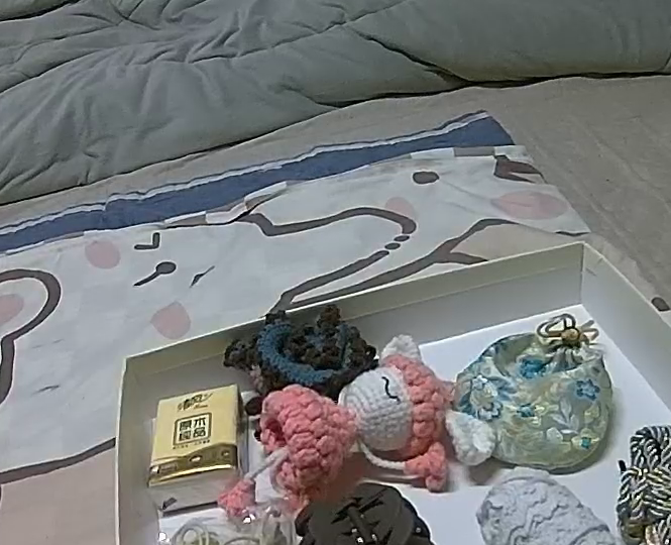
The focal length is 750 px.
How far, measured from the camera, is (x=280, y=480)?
1.238ft

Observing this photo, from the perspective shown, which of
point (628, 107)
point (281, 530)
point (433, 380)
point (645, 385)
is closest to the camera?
point (281, 530)

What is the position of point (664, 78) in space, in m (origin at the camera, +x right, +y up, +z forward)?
(0.409, 0.262, 0.880)

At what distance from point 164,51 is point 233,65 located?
8.8cm

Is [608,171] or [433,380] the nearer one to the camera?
[433,380]

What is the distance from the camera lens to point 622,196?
652mm

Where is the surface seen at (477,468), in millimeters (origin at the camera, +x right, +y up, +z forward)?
(76, -106, 392)

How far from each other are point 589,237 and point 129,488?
37.6 cm

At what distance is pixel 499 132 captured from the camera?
762mm

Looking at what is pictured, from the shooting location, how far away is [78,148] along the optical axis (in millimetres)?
827

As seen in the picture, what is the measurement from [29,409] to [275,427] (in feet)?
0.695

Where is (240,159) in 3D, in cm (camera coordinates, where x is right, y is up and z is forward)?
(-10.4, 12.2, 80.7)

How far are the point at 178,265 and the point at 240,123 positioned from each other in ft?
0.926

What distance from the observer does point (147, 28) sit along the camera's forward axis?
3.251 ft

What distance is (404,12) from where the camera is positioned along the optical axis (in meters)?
0.870

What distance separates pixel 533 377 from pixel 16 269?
0.472m

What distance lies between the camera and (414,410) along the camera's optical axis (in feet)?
1.260

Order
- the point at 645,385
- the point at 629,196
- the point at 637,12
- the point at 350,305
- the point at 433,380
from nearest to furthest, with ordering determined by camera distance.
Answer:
the point at 433,380
the point at 645,385
the point at 350,305
the point at 629,196
the point at 637,12

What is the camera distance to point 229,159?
0.812 meters

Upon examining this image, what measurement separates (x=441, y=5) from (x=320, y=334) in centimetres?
58.1

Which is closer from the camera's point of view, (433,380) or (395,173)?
(433,380)

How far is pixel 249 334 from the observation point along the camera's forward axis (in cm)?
46.5
